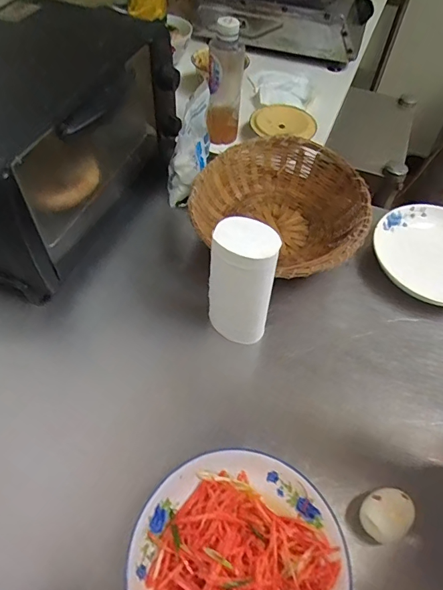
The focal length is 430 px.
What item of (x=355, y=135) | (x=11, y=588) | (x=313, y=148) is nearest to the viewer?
(x=11, y=588)

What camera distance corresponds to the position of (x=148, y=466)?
0.45 metres

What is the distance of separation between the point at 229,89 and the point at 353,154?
552 mm

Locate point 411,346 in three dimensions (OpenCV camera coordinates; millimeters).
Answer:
(238, 65, 533)

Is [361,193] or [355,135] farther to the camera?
[355,135]

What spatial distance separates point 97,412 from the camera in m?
0.48

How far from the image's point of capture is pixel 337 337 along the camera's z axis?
1.770ft

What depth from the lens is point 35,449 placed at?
452 millimetres

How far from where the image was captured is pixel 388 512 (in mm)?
390

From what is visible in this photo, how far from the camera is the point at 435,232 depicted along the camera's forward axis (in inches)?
24.78

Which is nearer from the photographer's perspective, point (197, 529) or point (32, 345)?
point (197, 529)

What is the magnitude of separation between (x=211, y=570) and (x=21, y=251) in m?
0.36

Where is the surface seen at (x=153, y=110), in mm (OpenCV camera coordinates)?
(-99, -270, 622)

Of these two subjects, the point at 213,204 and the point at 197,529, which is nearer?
the point at 197,529

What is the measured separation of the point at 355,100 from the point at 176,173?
0.55 metres

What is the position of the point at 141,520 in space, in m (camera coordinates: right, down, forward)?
(-0.071, 0.200, 0.376)

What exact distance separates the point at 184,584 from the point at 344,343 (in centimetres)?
31.6

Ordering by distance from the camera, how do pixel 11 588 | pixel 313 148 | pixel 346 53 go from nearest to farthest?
pixel 11 588 < pixel 313 148 < pixel 346 53

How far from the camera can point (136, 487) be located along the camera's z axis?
442 millimetres

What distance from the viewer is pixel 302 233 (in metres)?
0.63

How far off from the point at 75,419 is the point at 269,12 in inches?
31.84

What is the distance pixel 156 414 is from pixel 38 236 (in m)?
0.23

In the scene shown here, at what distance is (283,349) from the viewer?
52.3cm
